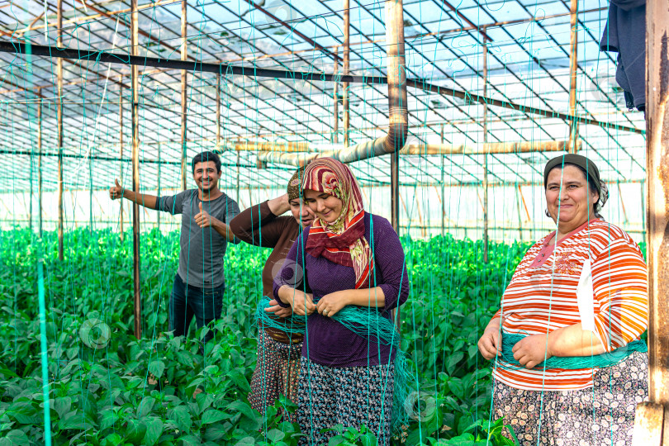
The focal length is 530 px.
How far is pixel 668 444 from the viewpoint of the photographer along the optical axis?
1.00 metres

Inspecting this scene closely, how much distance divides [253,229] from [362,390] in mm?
970

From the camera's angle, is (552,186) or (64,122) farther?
(64,122)

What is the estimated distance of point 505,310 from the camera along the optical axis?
5.58ft

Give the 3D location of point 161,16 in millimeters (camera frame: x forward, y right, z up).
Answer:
(11539, -3751, 4468)

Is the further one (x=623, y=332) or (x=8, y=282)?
(x=8, y=282)

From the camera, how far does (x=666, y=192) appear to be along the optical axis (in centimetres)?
99

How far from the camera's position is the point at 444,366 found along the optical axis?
3068 mm

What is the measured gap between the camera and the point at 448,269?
6.36 m

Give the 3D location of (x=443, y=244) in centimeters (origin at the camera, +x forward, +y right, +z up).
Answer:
(925, 189, -37)

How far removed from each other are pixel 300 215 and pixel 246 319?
1671 mm

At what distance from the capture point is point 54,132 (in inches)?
790

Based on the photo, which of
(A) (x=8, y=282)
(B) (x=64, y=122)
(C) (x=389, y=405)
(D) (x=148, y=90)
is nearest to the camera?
(C) (x=389, y=405)

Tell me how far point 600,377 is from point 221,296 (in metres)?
2.38

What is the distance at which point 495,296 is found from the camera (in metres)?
4.63

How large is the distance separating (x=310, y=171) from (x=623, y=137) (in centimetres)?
1533

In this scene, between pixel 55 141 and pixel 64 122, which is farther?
pixel 55 141

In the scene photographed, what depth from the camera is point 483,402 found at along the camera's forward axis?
7.50 feet

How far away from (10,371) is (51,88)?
15.5m

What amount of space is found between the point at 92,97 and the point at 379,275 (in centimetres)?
1632

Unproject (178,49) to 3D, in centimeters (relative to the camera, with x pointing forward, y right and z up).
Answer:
(1339, -392, 435)

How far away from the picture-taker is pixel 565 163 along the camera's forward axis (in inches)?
63.7

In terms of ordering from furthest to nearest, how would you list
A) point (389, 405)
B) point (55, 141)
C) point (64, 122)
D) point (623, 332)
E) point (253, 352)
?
1. point (55, 141)
2. point (64, 122)
3. point (253, 352)
4. point (389, 405)
5. point (623, 332)
